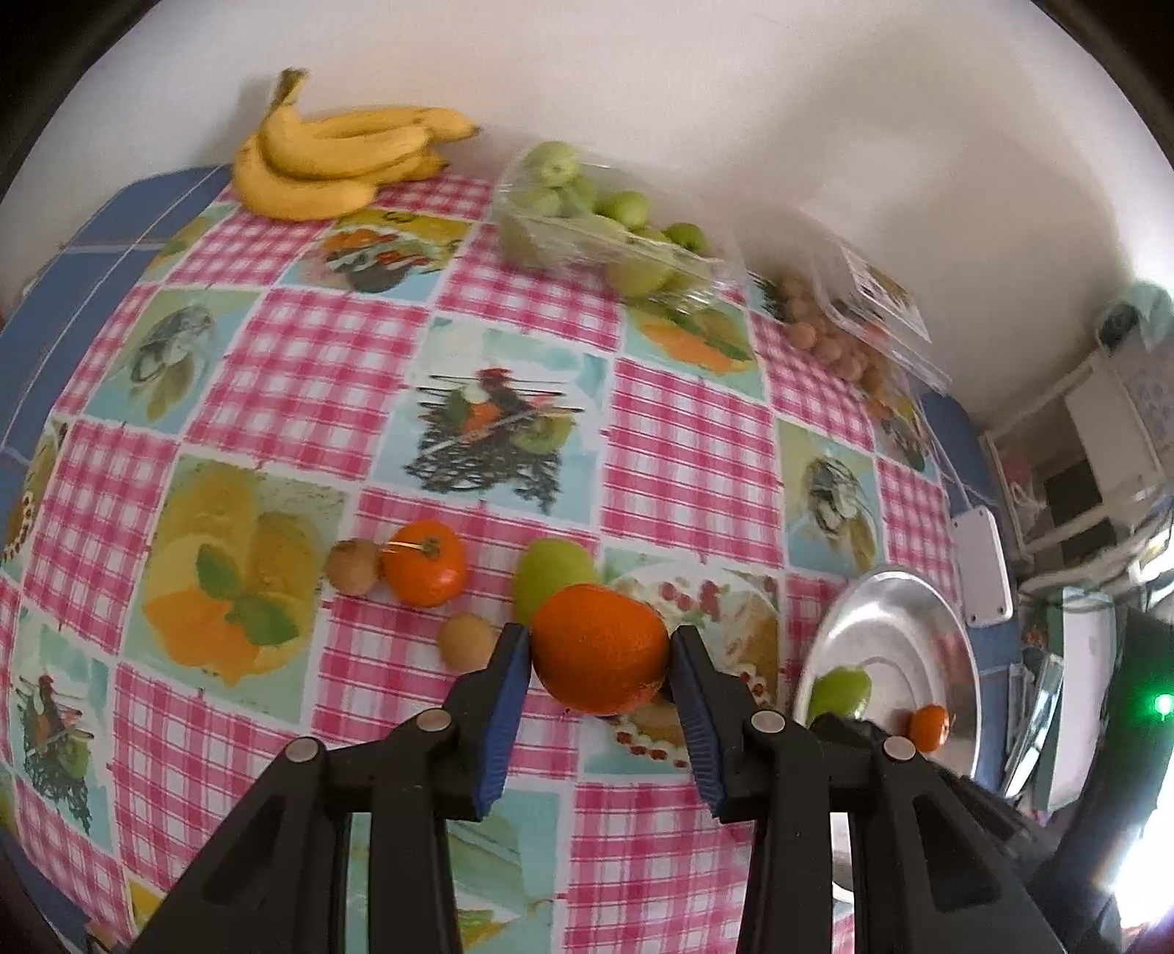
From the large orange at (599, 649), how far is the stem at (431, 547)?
9.5 centimeters
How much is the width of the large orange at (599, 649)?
3.8 centimeters
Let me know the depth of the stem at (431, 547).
17.3 centimeters
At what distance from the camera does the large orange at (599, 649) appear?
10.8 centimeters
